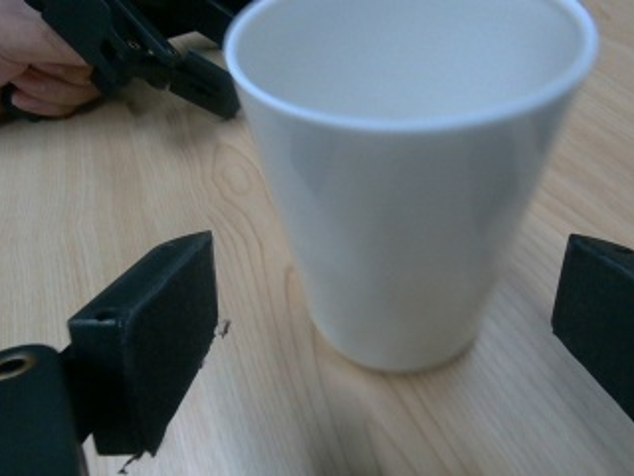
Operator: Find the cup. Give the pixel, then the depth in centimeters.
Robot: column 409, row 187, 7.5 cm
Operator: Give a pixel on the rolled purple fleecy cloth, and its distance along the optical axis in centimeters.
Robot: I can't tell, because I don't see any rolled purple fleecy cloth.
